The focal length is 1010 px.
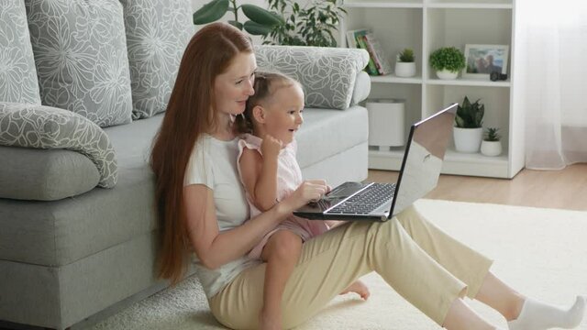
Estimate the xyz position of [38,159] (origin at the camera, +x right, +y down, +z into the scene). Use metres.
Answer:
(-0.54, -0.01, 2.13)

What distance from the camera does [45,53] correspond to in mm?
2951

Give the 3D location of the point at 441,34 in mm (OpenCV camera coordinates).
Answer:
(654, -577, 4473)

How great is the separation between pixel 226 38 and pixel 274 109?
206 mm

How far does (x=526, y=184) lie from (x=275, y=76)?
1.97m

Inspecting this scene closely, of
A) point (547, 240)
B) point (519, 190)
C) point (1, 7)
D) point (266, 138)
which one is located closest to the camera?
point (266, 138)

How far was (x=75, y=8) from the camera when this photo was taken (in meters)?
3.01

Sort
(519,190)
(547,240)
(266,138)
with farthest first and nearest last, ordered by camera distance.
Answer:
(519,190) > (547,240) > (266,138)

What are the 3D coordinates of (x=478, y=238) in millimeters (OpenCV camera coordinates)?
(598, 239, 3279)

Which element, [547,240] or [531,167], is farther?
[531,167]

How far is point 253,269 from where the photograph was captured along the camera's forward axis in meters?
2.36

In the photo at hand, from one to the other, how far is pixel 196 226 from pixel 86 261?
0.85ft

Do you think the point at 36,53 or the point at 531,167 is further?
the point at 531,167

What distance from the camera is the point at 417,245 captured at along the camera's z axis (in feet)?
7.52

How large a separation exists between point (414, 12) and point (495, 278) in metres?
2.39

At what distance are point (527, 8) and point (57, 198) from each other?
266 cm

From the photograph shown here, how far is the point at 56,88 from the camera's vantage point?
2.96m

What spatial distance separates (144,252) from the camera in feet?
7.85

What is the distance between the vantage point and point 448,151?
174 inches

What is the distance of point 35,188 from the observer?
2.12 m

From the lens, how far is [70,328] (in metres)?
2.30

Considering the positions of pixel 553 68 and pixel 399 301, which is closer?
pixel 399 301

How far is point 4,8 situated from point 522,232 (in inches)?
69.8
